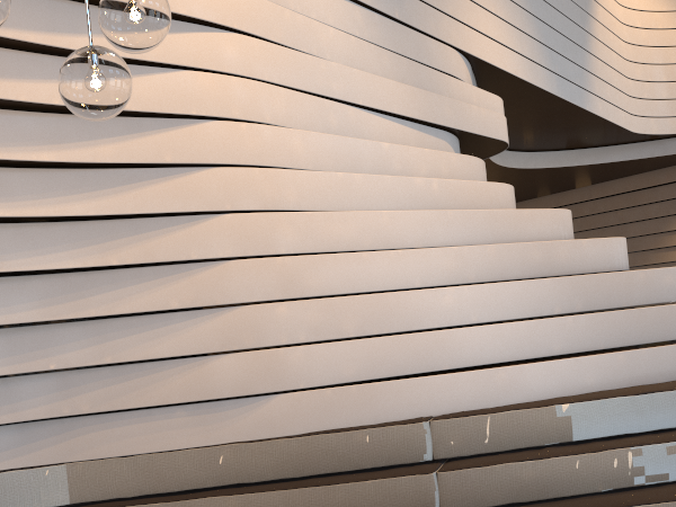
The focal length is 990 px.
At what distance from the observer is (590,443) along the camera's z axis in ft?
13.6

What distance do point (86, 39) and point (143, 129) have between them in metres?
0.39

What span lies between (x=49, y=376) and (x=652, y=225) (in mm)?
10056

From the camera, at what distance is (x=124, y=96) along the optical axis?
7.37 ft

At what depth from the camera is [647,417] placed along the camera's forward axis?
4.24 metres

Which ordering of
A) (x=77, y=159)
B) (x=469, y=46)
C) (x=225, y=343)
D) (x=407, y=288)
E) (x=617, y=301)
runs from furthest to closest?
1. (x=469, y=46)
2. (x=617, y=301)
3. (x=407, y=288)
4. (x=225, y=343)
5. (x=77, y=159)

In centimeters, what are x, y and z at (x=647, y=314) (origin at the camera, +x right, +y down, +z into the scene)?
(144, 29, 481)

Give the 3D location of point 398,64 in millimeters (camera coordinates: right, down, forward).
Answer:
(307, -980, 5340)

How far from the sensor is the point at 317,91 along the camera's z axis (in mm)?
4470

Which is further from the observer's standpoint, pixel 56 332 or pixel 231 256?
pixel 231 256

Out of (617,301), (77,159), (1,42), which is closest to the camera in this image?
(1,42)

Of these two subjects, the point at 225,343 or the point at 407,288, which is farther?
the point at 407,288

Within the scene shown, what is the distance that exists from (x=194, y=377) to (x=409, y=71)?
7.91 ft

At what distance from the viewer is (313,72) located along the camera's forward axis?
446 centimetres

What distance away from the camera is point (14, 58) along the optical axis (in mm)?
3239

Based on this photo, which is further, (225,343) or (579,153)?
(579,153)

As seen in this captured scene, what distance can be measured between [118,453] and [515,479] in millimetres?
1531

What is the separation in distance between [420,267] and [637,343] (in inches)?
45.5

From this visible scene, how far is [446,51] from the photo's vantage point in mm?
5984

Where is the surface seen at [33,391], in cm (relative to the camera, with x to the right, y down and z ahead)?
(-113, 51, 359)

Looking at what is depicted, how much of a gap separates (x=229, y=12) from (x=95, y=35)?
0.68 metres

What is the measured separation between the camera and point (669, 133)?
1062 cm

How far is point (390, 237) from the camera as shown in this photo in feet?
14.4
